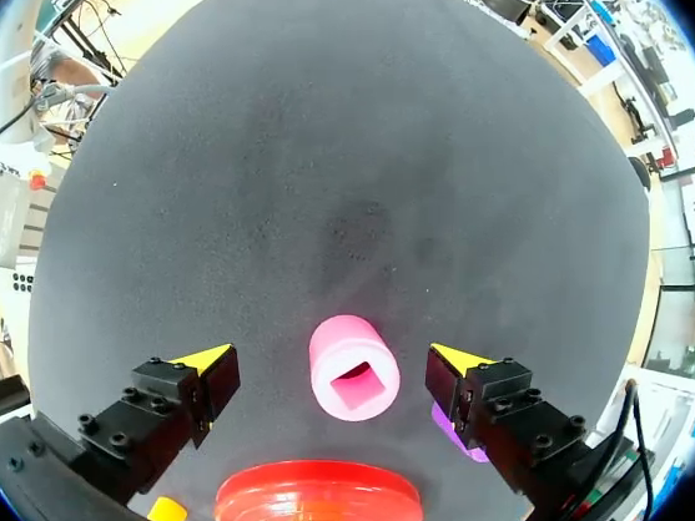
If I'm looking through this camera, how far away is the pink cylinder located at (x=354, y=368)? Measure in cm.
10 centimeters.

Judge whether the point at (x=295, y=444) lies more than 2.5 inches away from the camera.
Yes.

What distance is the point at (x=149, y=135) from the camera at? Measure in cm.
13 centimeters.

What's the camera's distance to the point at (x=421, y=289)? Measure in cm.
15 centimeters.

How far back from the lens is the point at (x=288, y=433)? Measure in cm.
14 centimeters.

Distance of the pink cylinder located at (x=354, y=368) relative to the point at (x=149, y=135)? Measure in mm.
201 millimeters.

